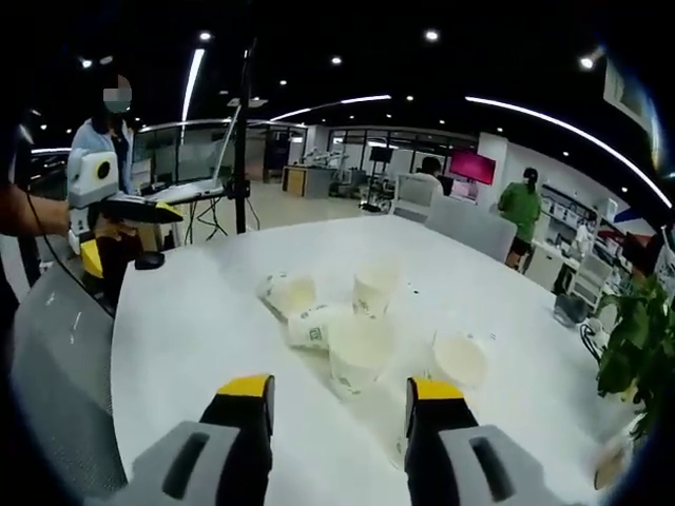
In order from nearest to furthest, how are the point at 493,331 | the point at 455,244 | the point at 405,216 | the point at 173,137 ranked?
the point at 493,331
the point at 455,244
the point at 405,216
the point at 173,137

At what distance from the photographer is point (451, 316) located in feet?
1.364

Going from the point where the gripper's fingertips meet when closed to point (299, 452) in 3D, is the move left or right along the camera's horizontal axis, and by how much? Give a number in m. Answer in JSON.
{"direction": "left", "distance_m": 0.052}

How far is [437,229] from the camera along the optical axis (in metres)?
1.017

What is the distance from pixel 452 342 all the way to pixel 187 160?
697.0 cm

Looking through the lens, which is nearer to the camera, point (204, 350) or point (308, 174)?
point (204, 350)

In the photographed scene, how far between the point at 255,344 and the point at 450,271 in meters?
0.578

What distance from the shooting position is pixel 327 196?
5.383 meters

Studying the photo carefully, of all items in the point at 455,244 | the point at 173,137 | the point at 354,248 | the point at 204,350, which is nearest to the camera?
the point at 204,350

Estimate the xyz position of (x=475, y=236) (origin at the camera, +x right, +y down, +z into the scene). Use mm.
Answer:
(638, -166, 891)

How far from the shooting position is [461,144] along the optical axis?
14.257 feet

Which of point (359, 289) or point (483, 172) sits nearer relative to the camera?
point (359, 289)

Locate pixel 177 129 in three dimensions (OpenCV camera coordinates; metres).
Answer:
(-4.487, -3.999, 3.994)

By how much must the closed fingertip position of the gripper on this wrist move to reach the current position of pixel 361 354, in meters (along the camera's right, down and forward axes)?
(0.011, 0.026, 0.080)

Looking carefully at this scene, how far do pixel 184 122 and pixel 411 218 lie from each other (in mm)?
6496

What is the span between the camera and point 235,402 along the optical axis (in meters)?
0.074

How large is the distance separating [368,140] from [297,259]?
6.238 metres

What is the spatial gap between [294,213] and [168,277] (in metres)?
3.611

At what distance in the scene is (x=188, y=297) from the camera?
0.356 metres

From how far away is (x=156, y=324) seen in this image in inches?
10.92

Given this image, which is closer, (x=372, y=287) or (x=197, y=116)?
(x=372, y=287)

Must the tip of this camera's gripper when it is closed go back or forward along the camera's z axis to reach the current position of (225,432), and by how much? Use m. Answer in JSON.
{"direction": "back", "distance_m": 0.075}

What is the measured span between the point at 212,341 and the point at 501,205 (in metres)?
2.532

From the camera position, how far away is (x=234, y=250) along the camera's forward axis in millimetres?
555

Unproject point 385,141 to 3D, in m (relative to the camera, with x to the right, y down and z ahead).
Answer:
(1.314, -3.656, 5.367)

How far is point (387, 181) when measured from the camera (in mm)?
5461

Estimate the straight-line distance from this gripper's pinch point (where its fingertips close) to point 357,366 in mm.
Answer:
76
